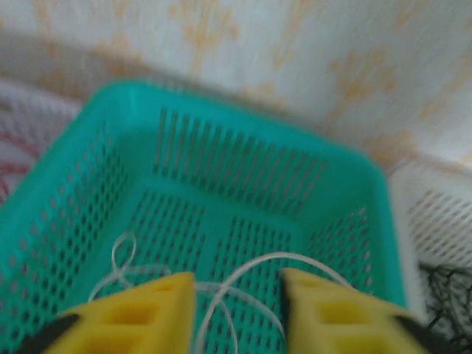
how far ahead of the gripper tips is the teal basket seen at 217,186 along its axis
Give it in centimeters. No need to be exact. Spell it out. Twenty-one centimetres
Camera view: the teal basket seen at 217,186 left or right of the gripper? Left
